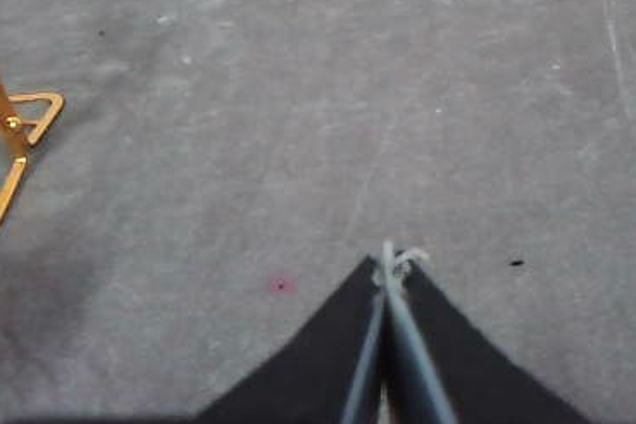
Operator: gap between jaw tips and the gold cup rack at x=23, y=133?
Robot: 30.7 centimeters
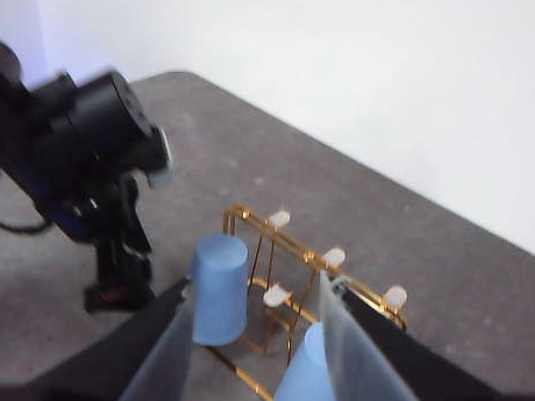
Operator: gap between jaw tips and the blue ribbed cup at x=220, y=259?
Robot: 41.9 centimeters
